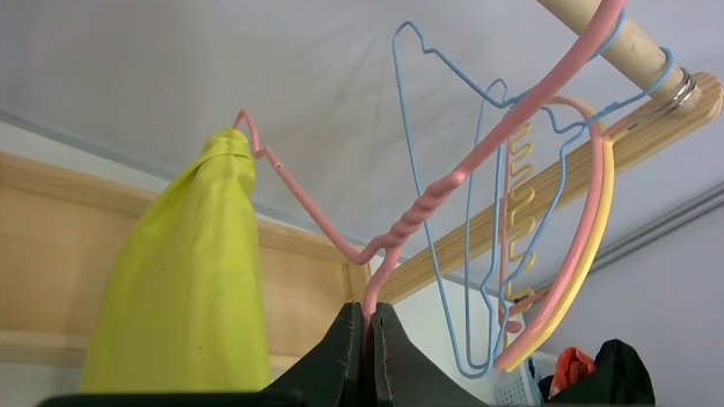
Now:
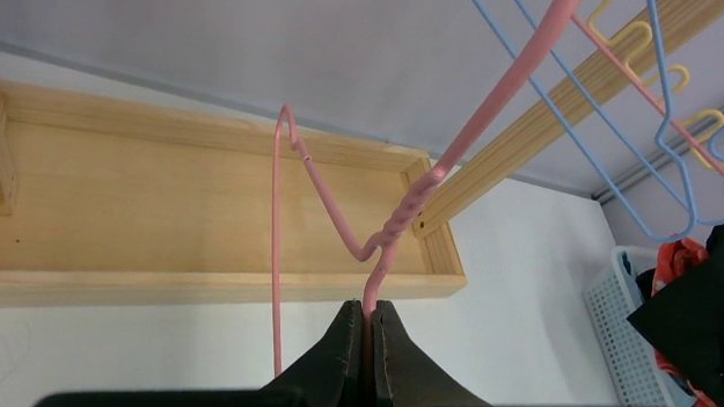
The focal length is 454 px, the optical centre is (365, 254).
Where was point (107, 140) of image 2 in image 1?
[75, 209]
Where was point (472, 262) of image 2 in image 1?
hidden
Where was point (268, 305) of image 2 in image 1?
hidden
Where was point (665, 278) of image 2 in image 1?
[560, 385]
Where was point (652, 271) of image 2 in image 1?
[551, 378]
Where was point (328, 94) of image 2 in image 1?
[286, 188]
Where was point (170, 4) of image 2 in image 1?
[157, 102]
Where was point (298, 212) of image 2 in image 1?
hidden
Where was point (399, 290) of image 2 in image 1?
hidden
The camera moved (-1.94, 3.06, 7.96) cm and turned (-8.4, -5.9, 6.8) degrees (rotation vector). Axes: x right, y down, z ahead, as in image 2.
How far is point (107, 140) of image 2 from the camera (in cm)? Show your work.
Same point in image 1: (75, 209)
Lens distortion: small
Without the rotation = (75, 209) rotated by (8.4, 5.9, -6.8) degrees = (125, 176)
Shift in y = 176 - 140 = 36 px
Pixels from centre = 176 - 254 = -78 px
Depth = (focal length × move down - pixels from centre × move ahead) / shift = (454 × 3.06 - (-78) × 7.96) / 36 = (1389.24 - (-620.88)) / 36 = 2010.12 / 36 = 55.8 cm
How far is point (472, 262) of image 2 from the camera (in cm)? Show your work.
Same point in image 1: hidden, so can't triangulate
Estimated depth ≈ 74.2 cm
